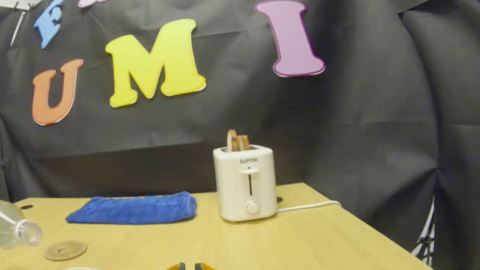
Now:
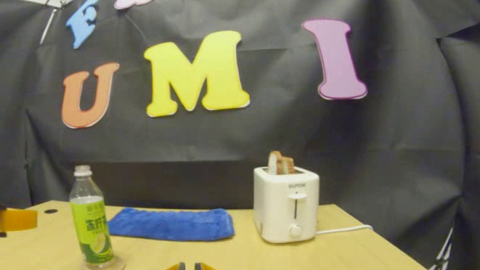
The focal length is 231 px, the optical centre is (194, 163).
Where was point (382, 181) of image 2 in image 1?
[349, 156]
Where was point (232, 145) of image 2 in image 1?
[192, 128]
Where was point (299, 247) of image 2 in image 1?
[260, 225]
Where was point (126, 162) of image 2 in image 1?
[93, 153]
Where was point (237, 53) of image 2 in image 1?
[192, 39]
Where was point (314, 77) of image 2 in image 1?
[269, 56]
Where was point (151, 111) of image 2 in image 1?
[114, 102]
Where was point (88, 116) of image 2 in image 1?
[56, 112]
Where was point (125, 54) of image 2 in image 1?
[89, 50]
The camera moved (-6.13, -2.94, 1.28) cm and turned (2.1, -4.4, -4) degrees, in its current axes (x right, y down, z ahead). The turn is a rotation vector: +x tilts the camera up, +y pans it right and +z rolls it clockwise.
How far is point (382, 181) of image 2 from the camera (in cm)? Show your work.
In image 1: (349, 156)
Lens distortion: too large to triangulate
Depth ≈ 51.8 cm
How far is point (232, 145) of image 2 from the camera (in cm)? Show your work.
In image 1: (192, 128)
Lens distortion: too large to triangulate
Depth ≈ 68.6 cm
